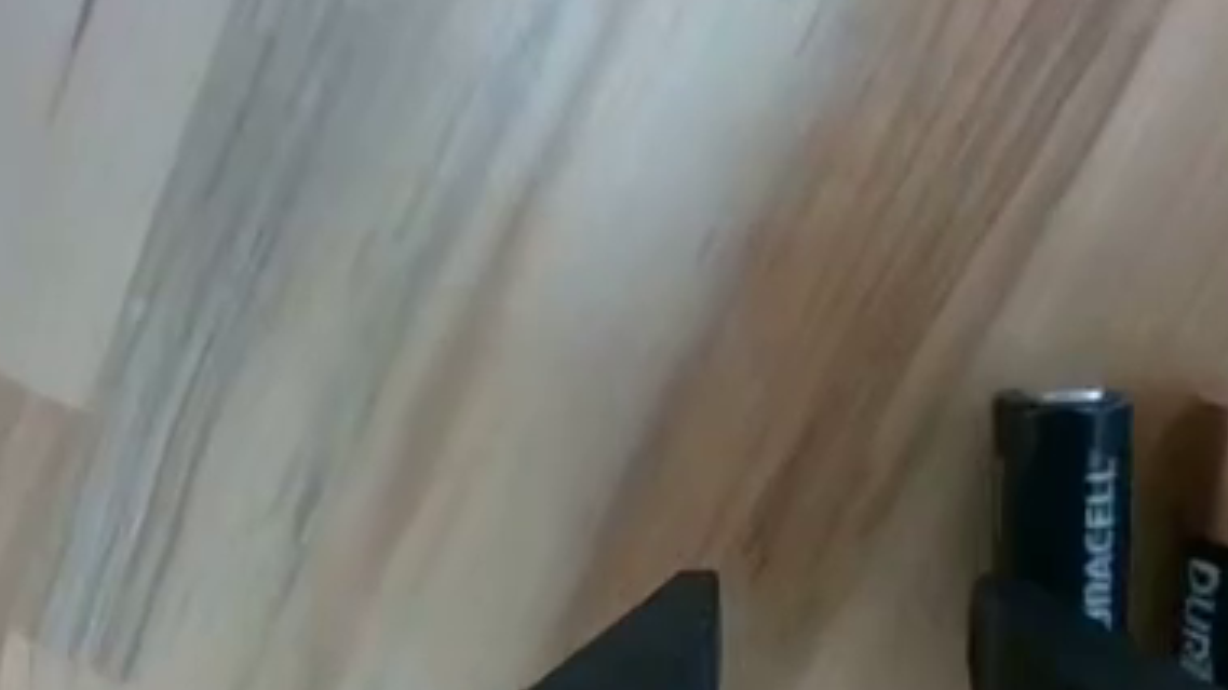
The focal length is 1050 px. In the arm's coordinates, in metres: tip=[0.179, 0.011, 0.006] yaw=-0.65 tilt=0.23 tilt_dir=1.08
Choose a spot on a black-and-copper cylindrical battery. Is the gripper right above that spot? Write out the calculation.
Black-and-copper cylindrical battery: at (1064, 432)
Where the gripper would land: (847, 600)
Error right in the picture ≈ 0.021 m
Error up in the picture ≈ 0.021 m
Picture right, in the arm's axes = (cos(yaw), sin(yaw)) = (cos(-0.65), sin(-0.65)) = (0.796, -0.605)
Picture up, in the arm's axes = (-sin(yaw), cos(yaw)) = (0.605, 0.796)
Move = error right × picture right + error up × picture up = 0.021 × (0.796, -0.605) + 0.021 × (0.605, 0.796) = (0.029, 0.004) m
Goal = tip + move = (0.179, 0.011) + (0.029, 0.004) = (0.208, 0.015) m
Length of the move = √(0.029² + 0.004²) = 0.029 m
Lined up (within 0.02 m)? 0.029 ≥ 0.02, so no
